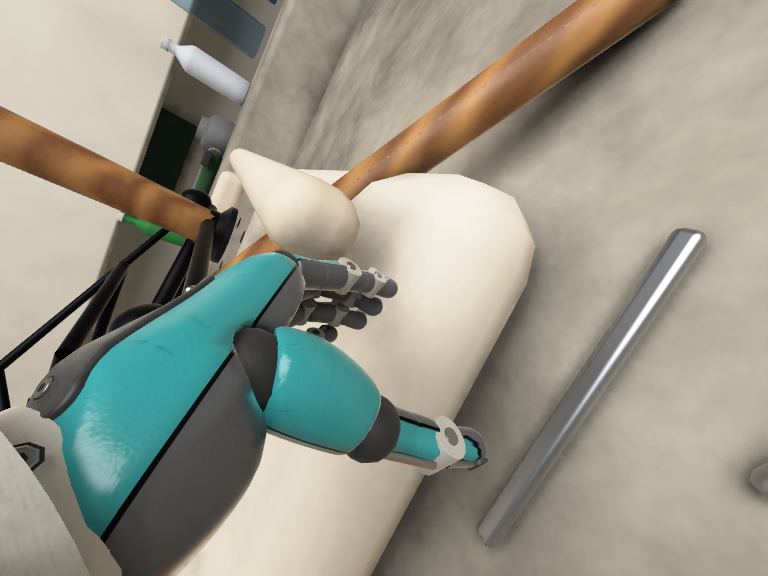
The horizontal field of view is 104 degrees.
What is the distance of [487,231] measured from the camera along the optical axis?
0.570ft

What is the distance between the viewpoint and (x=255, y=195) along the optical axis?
16.9 cm

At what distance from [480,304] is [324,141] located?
0.750 meters

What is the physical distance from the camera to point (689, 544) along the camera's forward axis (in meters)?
0.135

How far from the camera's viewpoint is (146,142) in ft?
3.630

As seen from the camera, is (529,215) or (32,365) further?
(32,365)

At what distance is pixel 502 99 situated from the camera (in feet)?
0.749

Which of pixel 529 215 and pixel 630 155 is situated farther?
pixel 529 215

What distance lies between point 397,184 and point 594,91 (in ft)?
0.566

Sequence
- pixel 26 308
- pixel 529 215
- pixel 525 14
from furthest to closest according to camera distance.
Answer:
pixel 26 308
pixel 525 14
pixel 529 215

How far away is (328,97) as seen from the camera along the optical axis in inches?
35.15

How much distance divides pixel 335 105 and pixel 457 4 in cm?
43.3

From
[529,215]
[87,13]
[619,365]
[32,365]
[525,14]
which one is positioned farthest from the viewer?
[32,365]

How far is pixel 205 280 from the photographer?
6.7cm

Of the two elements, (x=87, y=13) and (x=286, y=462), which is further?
(x=87, y=13)

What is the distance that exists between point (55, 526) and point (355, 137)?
2.214 feet

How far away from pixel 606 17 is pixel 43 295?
1.725 meters

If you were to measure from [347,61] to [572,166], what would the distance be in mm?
856

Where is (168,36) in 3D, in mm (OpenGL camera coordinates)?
(-724, 845, -1018)

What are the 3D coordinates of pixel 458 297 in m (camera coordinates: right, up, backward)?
(0.043, -0.005, -0.175)

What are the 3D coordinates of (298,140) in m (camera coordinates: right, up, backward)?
(-0.273, 0.471, -0.966)

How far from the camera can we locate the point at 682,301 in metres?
0.161

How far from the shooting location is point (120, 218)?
1.100 metres
